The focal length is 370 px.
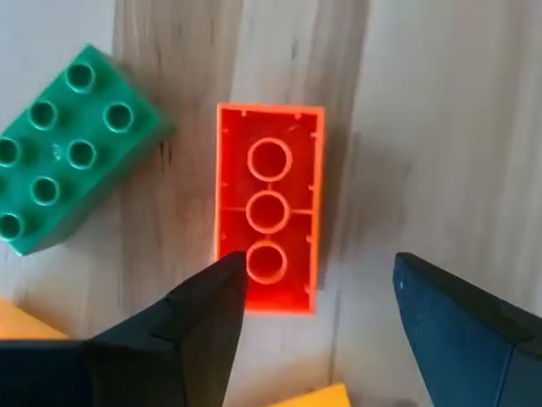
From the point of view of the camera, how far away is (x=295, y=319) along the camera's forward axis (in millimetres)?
139

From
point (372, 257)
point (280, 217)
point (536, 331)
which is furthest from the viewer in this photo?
point (372, 257)

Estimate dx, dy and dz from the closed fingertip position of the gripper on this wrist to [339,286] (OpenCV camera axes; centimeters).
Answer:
(0.9, 1.1, 2.8)

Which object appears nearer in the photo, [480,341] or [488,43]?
[480,341]

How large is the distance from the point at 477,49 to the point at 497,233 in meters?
0.07

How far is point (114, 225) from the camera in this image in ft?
0.45

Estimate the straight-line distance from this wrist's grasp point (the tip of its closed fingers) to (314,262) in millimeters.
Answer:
5

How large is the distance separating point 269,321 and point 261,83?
0.09 m

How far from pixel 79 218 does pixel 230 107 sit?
67 mm

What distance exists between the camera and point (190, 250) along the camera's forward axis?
13.7cm

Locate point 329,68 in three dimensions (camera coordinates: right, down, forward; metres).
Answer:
(0.021, -0.047, 0.128)

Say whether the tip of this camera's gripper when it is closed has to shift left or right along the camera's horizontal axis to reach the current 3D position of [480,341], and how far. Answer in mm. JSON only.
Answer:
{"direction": "right", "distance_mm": 21}

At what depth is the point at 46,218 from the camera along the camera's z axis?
11.6 cm

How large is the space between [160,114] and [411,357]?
0.420ft

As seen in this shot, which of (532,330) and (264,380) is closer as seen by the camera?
(532,330)

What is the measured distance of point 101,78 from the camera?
4.38 inches

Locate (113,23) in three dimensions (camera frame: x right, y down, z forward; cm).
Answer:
(-5.4, -6.2, 13.0)

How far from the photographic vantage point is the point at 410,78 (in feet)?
0.42

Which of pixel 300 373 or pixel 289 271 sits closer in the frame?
pixel 289 271

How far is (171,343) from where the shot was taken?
0.193 ft

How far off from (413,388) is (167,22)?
16.4 cm

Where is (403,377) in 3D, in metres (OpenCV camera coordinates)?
(0.052, 0.068, 0.139)

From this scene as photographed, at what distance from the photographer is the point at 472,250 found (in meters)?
0.13

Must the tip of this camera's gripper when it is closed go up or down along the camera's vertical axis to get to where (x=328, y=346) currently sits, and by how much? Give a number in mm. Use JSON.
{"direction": "down", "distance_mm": 35}

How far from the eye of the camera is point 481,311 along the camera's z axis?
6.7cm

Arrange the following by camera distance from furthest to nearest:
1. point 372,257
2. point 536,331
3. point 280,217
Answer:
1. point 372,257
2. point 280,217
3. point 536,331

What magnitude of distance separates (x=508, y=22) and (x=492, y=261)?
0.09 metres
